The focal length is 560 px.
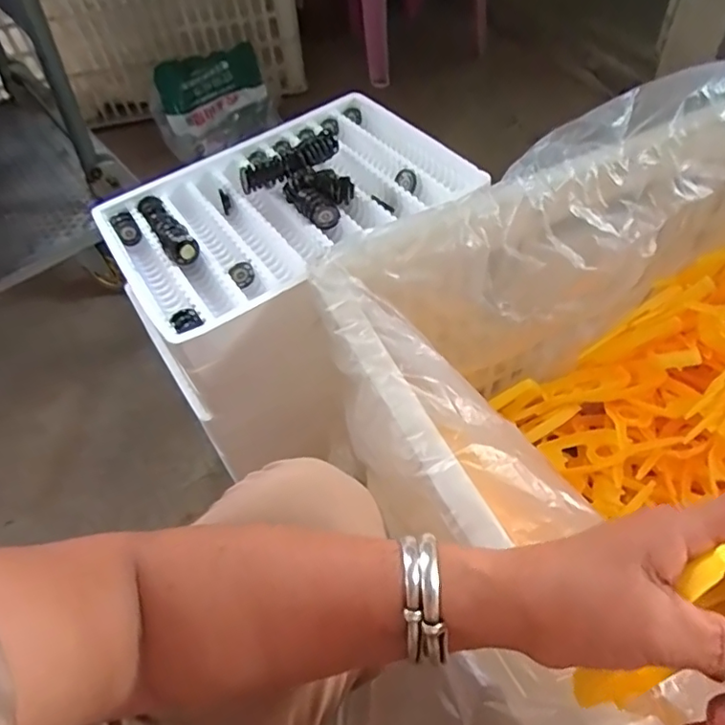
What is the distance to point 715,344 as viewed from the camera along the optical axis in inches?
28.15

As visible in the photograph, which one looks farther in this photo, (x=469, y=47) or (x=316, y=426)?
(x=469, y=47)

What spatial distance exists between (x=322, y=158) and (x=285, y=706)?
502 mm

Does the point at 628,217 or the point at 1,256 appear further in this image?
the point at 1,256

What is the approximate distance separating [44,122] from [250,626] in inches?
48.98

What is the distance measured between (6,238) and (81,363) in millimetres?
253

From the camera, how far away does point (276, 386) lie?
0.56m

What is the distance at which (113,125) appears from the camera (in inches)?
55.87

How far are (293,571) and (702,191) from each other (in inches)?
20.67

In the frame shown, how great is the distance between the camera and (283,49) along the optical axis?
4.525 ft

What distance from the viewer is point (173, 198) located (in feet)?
2.07

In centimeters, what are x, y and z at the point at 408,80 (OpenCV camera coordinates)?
(11.7, -71.0, 141.1)

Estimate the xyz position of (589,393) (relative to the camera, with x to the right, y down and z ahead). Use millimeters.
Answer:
(300, 41, 738)

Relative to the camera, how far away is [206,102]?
1.28 m

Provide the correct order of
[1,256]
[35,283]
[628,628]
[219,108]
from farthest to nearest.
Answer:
[219,108] → [35,283] → [1,256] → [628,628]

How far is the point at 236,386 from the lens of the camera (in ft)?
1.76

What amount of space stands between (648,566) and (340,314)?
28.9 centimetres

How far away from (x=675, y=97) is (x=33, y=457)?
101.0 centimetres

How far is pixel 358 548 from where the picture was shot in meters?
0.27

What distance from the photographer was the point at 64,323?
105.5 centimetres

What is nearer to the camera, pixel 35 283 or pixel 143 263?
pixel 143 263

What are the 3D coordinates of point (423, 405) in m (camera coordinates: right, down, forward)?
(0.043, 0.030, 0.392)

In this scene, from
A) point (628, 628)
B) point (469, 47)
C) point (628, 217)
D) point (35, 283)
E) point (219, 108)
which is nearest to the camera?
point (628, 628)
